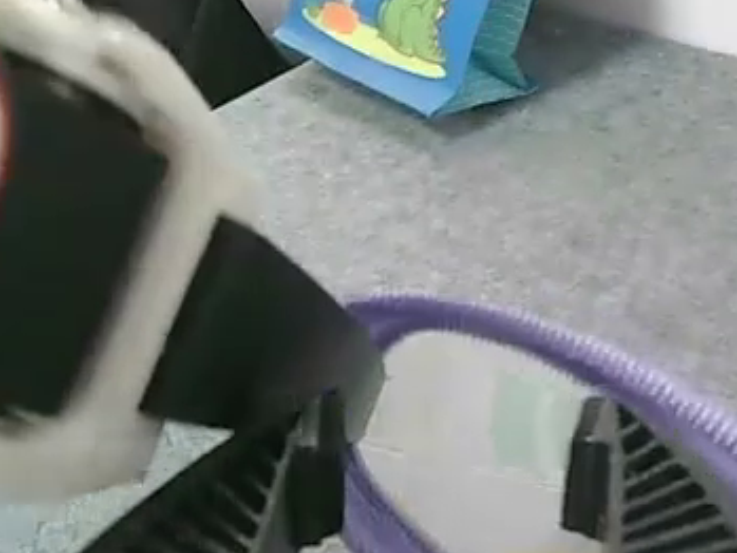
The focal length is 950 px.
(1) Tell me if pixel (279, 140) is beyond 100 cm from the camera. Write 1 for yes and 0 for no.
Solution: 0
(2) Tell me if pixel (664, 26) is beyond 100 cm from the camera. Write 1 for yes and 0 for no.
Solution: 0
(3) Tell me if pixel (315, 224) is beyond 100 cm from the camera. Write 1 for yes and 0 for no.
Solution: 0
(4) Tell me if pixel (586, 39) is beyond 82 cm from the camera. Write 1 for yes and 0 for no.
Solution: 0
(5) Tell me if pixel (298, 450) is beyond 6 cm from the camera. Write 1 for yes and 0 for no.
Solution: 1
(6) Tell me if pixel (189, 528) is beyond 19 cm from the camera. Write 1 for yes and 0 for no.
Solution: 0
